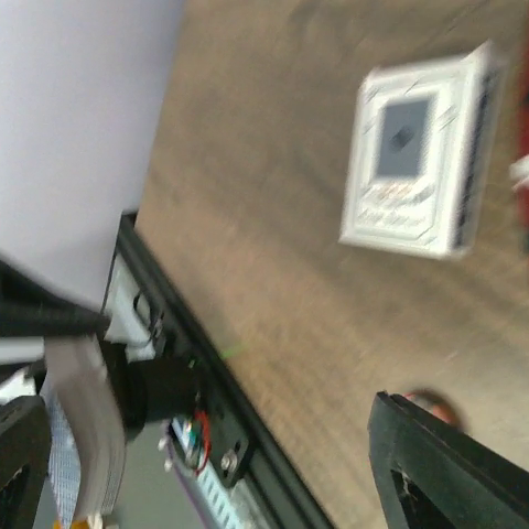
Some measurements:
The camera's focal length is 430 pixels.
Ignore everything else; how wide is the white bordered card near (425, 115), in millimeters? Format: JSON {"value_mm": 68}
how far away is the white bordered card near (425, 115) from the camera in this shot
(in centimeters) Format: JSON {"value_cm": 20}
